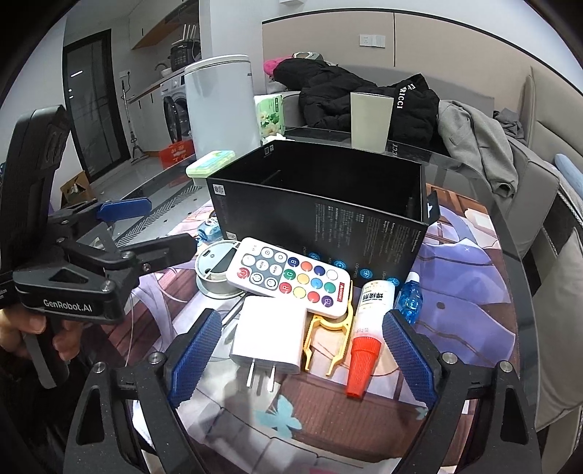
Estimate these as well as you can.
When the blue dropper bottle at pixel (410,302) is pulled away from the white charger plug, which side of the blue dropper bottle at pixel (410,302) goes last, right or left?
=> left
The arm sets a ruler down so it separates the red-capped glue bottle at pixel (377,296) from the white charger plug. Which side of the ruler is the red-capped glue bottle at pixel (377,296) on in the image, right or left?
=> right
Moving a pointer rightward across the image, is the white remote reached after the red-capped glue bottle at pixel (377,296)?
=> no
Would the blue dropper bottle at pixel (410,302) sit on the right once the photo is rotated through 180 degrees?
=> no
